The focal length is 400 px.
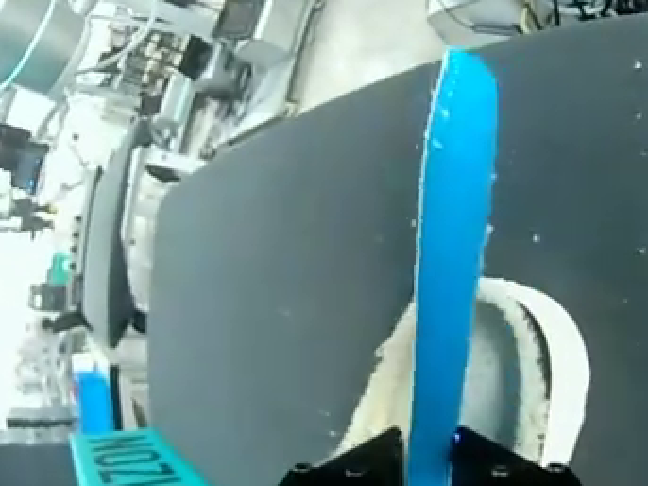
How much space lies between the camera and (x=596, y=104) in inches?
5.81

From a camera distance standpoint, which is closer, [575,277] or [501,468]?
[501,468]

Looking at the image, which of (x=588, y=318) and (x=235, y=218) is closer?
(x=588, y=318)

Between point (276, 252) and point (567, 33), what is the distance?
0.258 m

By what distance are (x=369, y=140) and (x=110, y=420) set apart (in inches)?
53.55

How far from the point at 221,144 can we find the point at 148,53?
1907 mm

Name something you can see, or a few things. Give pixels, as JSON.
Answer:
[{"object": "blue insole", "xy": [452, 301]}]

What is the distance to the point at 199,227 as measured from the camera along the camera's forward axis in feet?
1.572

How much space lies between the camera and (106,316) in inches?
43.41

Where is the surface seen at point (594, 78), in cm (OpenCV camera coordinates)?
(12.3, -8.5, 14.9)

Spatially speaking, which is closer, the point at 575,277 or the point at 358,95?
the point at 575,277

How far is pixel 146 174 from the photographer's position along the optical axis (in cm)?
126.4

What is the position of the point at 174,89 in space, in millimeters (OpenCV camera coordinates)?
(-1218, -1190, 2824)

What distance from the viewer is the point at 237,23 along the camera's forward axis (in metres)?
1.667

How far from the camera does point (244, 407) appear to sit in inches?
13.34

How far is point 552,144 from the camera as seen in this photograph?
163mm

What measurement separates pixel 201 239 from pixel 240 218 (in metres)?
0.102

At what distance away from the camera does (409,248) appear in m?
0.218
